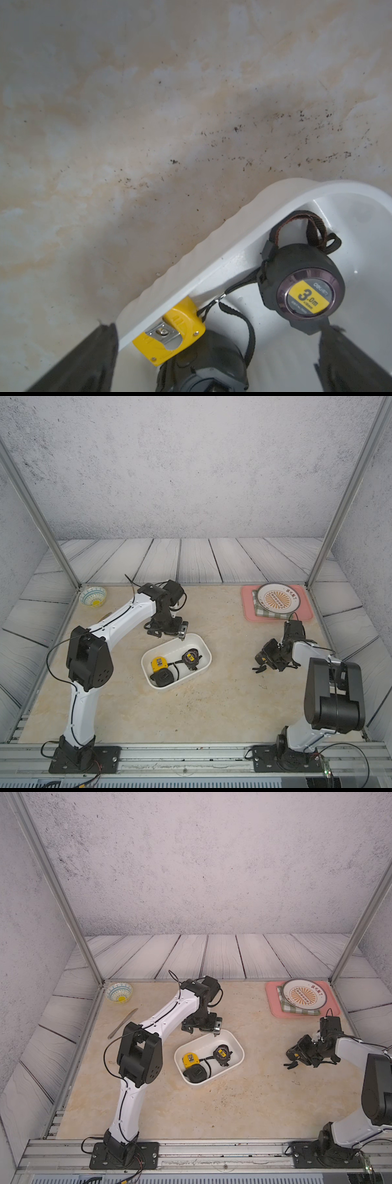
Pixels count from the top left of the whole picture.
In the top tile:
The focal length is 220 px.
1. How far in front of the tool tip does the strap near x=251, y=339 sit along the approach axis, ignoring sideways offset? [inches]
I'd say 3.1 inches.
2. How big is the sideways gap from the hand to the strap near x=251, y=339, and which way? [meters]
About 0.042 meters right.
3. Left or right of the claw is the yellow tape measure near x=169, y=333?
Left, I think.
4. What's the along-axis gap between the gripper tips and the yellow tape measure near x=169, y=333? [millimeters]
Looks like 57 millimeters.
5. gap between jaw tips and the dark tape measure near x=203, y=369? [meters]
The gap is 0.118 meters.
